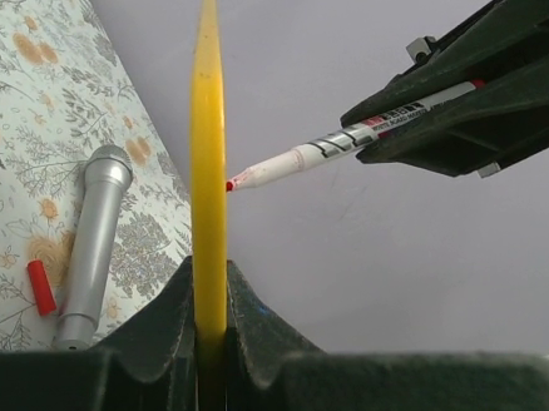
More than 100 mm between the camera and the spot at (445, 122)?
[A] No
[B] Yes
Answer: B
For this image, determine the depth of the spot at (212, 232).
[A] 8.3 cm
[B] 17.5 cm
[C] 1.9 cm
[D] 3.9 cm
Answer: A
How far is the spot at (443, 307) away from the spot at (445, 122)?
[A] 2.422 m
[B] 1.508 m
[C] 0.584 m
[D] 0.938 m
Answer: C
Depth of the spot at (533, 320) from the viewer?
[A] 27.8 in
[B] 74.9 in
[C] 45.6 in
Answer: A
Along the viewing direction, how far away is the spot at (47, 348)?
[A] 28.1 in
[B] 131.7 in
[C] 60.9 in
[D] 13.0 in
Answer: D
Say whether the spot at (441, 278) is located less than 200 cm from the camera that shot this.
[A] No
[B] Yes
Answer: B
